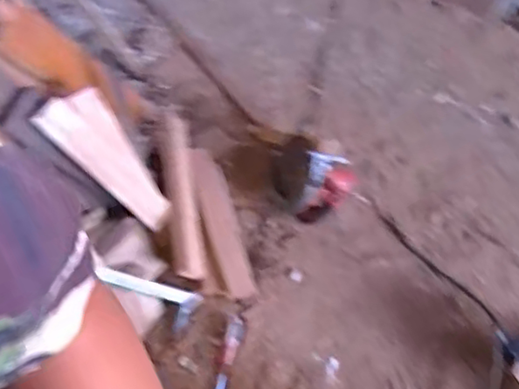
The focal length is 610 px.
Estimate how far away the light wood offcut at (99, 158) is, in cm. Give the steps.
Edge pixels: (50, 98), (170, 207)
Real size ≈ 37.1 cm
Size in the image = √((170 − 50)² + (207 − 98)²) = 162 px
Distance from the camera = focal length × real size / size in the image = 610 × 37.1 / 162 = 139.7 cm
